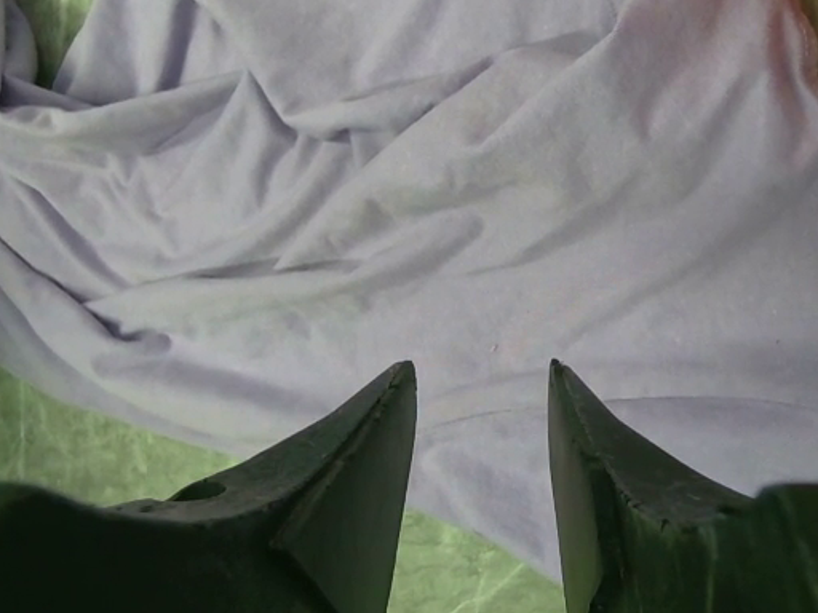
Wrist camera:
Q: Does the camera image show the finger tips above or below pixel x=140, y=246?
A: below
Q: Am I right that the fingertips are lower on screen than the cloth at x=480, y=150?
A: yes
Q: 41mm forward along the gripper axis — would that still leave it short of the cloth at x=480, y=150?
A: yes
